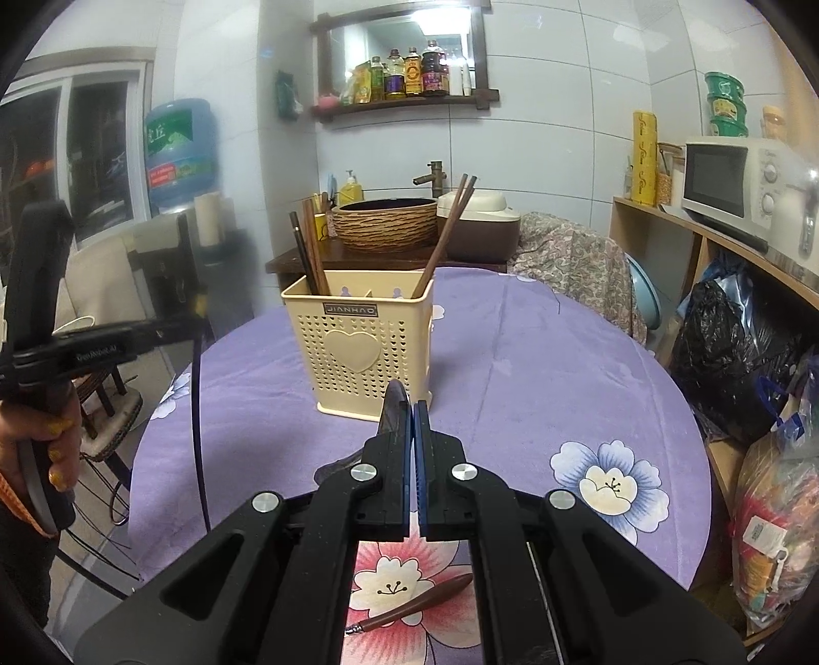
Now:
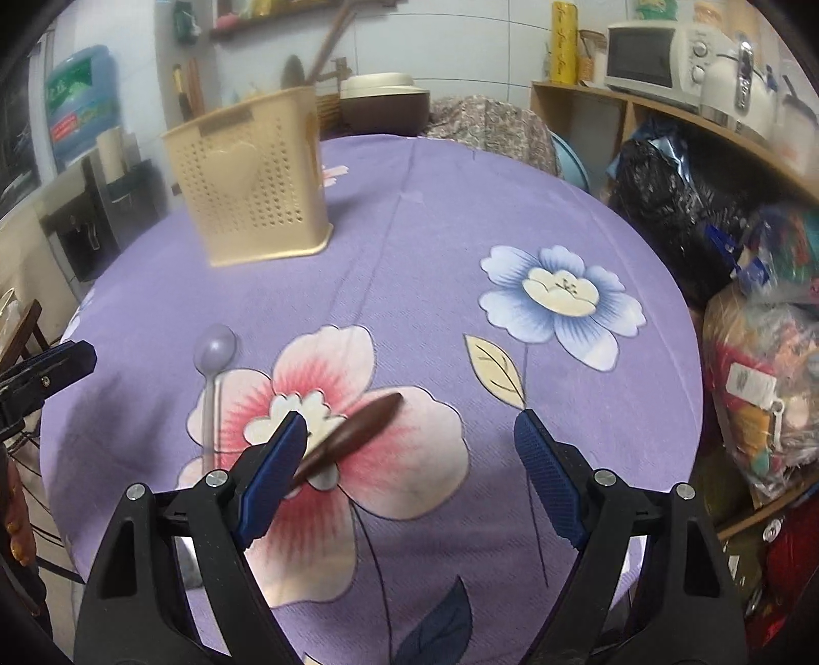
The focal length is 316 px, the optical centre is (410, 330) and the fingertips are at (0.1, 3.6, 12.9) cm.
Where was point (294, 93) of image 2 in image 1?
[418, 303]
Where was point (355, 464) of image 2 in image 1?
[434, 613]
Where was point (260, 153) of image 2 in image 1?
[381, 344]
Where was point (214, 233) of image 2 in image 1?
[327, 387]
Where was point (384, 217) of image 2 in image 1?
[477, 393]
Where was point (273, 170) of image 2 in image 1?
[391, 360]
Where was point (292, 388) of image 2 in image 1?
[394, 553]
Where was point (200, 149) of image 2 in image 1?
[323, 323]
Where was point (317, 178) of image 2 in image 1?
[426, 360]
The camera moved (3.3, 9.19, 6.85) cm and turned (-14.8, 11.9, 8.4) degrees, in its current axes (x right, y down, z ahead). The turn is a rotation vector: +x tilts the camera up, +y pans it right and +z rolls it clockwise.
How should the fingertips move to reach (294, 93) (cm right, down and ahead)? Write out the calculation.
Same point in image 1: (418, 303)
Lens distortion: too large to triangulate
Depth ≈ 17.3 cm
Right of the camera ≈ -8.6 cm
Down from the camera ≈ -17.5 cm
Offset = (right, down, depth) - fingertips = (-8.6, -17.5, 17.3) - (0.1, 3.6, 12.9) = (-8.7, -21.1, 4.4) cm
Between the fingers? no
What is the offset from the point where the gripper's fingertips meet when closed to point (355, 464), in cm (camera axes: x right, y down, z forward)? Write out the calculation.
Same point in image 1: (434, 613)
Lens distortion: too large to triangulate
Depth ≈ 14.2 cm
Right of the camera ≈ -2.7 cm
Down from the camera ≈ 6.5 cm
Offset = (right, down, depth) - fingertips = (-2.7, 6.5, 14.2) - (0.1, 3.6, 12.9) = (-2.8, 2.9, 1.3) cm
Between the fingers? no
